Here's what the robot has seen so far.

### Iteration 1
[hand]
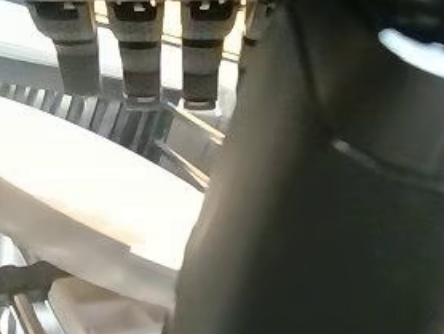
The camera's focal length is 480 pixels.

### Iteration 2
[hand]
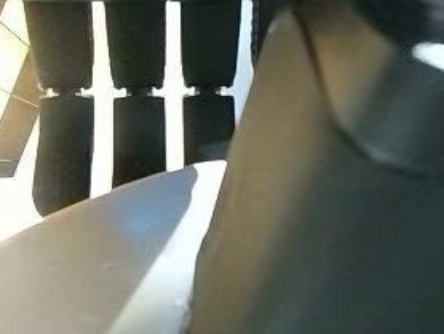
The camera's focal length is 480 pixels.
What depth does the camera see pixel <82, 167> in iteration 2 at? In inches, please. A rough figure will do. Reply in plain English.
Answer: Maybe 5in.
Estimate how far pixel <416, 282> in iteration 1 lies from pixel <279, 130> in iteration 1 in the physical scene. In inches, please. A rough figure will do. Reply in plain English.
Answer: 1in
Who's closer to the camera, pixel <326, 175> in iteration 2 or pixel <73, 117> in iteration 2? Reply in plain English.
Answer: Closer: pixel <326, 175> in iteration 2
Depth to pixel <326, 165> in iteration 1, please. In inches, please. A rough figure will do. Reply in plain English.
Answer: Roughly 2in.
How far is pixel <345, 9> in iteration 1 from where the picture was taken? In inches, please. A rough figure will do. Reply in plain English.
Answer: Looks like 2in.
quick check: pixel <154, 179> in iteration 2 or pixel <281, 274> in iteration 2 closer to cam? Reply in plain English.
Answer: I'd say pixel <281, 274> in iteration 2.
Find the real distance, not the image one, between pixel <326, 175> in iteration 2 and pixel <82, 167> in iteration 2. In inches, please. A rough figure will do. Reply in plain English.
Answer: Looks like 3in.
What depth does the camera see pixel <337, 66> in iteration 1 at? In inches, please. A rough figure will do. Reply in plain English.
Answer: That's 2in.
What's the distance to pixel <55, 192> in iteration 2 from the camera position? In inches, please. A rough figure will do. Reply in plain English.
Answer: 5in from the camera.
